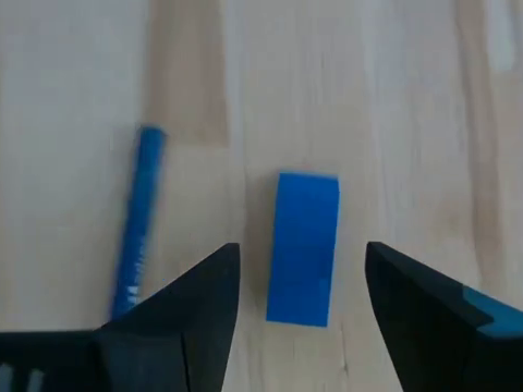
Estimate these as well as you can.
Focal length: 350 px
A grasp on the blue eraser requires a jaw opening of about 21 mm.
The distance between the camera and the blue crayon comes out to 123 mm.
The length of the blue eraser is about 50 mm.
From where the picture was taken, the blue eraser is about 120 mm away.
